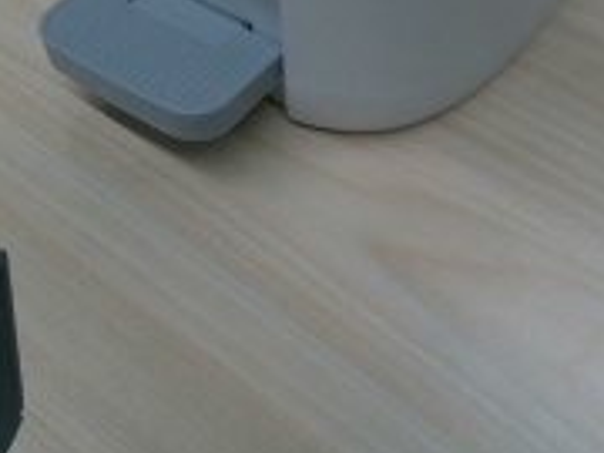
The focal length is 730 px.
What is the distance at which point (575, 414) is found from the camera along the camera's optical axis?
0.181 meters

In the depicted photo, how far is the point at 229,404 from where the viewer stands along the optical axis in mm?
181

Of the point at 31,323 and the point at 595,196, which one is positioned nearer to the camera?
the point at 31,323

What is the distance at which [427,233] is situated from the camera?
20.9 cm

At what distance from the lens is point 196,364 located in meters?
0.187

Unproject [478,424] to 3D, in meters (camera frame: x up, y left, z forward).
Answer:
(-0.048, -0.043, 0.179)

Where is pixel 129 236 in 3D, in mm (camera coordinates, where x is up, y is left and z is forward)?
(-3, 50, 207)

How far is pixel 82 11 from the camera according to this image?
0.213 metres

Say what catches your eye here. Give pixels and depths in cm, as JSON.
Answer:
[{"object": "pedal", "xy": [162, 48], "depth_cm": 20.4}]

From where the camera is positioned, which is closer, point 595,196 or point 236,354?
point 236,354

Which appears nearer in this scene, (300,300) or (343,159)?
(300,300)

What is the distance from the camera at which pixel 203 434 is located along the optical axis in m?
0.177

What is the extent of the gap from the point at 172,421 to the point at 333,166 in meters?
0.089

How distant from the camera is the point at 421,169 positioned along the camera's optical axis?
220 mm

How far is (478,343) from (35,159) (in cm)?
14.1

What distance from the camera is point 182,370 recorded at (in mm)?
186

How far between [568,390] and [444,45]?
96 mm

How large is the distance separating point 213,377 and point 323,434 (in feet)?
0.103
